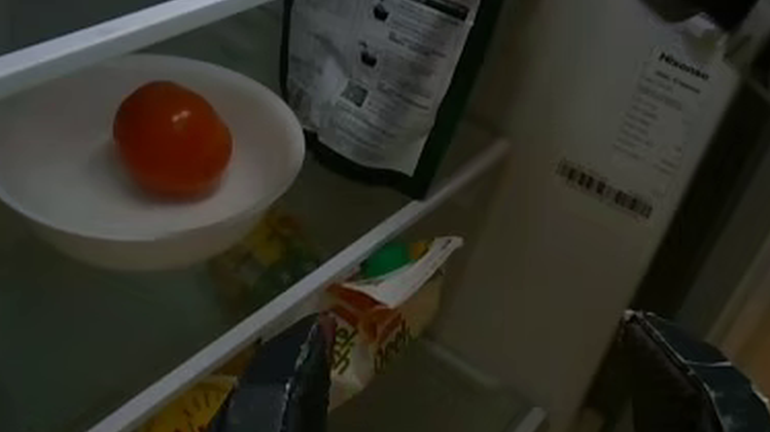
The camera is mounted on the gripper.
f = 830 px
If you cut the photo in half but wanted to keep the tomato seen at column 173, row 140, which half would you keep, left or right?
left
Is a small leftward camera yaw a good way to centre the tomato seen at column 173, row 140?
yes
